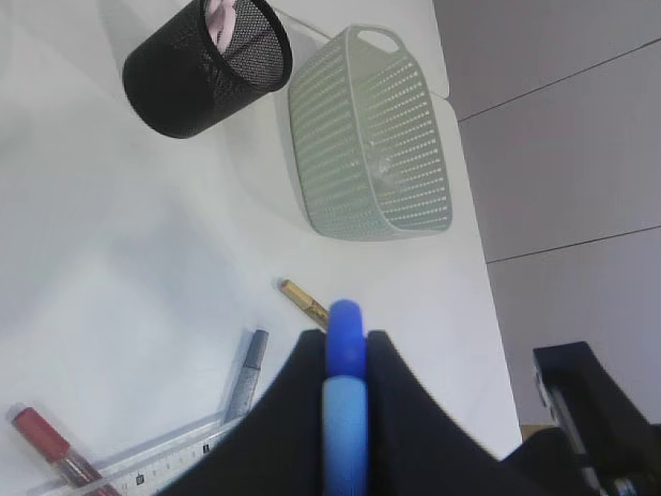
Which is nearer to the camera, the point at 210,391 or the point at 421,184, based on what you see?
the point at 210,391

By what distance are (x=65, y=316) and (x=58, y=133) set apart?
4.85 inches

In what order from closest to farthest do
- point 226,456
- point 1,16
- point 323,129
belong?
point 226,456, point 1,16, point 323,129

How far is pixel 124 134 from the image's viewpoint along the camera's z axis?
15.44 inches

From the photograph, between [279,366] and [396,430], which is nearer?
[396,430]

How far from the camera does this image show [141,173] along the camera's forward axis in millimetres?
396

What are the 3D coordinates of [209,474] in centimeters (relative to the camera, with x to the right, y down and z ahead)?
(-1.5, 2.9, 6.8)

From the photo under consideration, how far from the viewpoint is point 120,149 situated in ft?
1.27

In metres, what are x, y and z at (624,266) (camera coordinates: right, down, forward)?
(0.654, 0.041, 1.177)

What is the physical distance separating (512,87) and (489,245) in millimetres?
407

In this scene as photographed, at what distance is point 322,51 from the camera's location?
50.6 cm

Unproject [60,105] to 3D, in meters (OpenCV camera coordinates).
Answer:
(-0.184, -0.098, 0.360)

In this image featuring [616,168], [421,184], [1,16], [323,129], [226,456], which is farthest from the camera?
[616,168]

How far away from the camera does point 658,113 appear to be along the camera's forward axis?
3.667 feet

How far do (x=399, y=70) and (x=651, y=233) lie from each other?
0.84 m

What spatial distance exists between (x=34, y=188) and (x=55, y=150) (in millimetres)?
32

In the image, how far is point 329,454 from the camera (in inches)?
3.48

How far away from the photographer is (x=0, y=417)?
0.30 metres

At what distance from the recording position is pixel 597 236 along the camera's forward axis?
120.9 cm

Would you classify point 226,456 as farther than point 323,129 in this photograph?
No

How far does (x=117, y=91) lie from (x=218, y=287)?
0.17m

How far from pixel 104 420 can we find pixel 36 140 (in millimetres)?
185

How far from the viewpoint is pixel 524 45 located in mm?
1291
